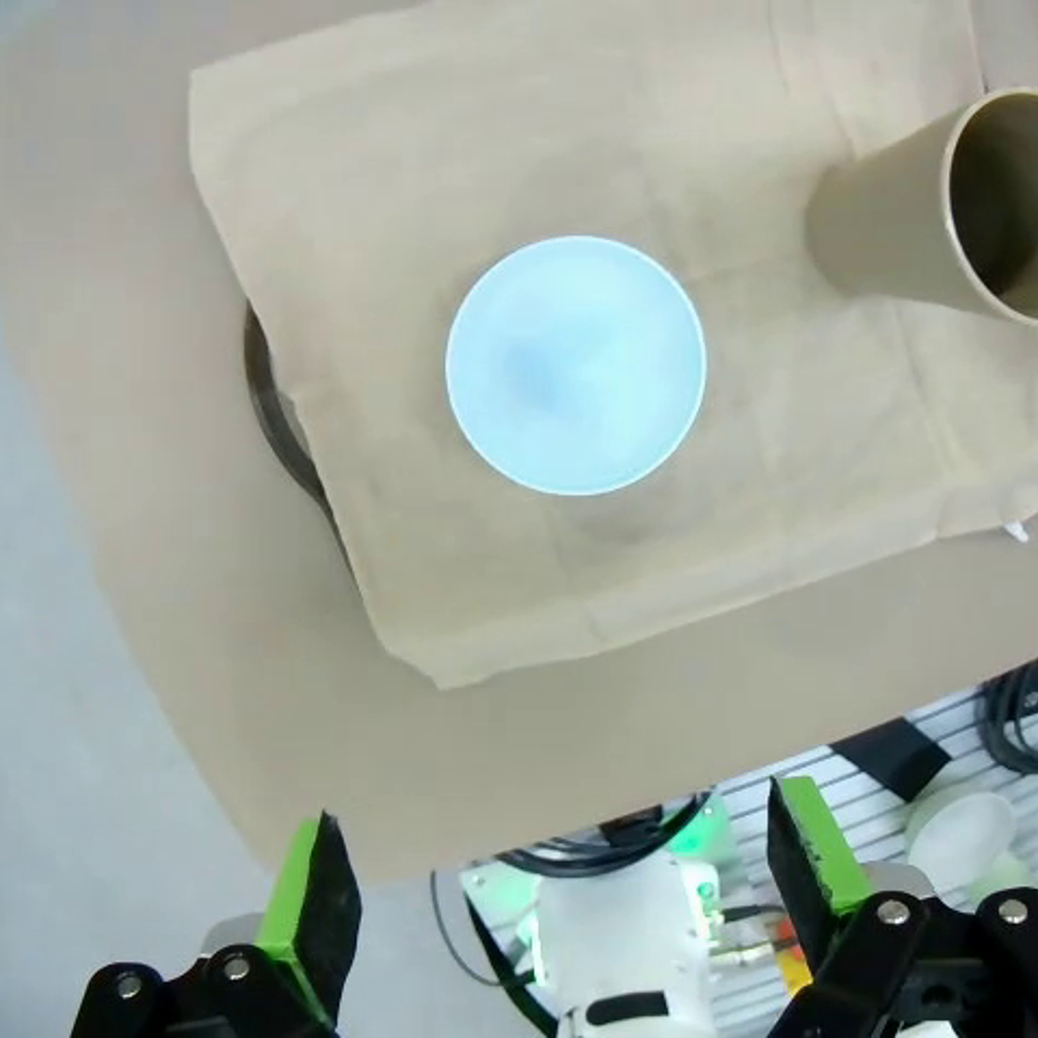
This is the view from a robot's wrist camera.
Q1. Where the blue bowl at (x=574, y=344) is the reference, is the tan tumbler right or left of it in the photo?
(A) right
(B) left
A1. A

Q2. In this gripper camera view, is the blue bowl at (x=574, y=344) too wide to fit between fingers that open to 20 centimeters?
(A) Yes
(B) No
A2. B

